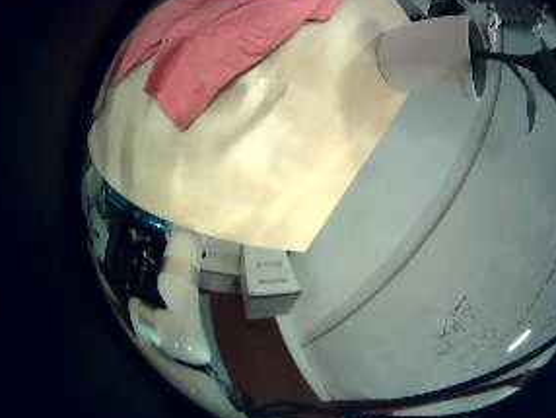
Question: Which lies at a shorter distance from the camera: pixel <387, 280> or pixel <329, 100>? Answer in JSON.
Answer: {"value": "pixel <329, 100>"}

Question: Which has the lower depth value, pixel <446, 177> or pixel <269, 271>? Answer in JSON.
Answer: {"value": "pixel <446, 177>"}

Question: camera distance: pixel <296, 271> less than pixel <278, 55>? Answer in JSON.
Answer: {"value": false}

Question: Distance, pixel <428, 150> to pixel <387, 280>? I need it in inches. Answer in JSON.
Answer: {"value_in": 28.5}

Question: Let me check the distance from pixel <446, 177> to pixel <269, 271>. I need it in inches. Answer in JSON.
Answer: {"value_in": 50.6}

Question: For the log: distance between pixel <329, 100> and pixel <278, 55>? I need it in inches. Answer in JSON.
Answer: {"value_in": 5.1}

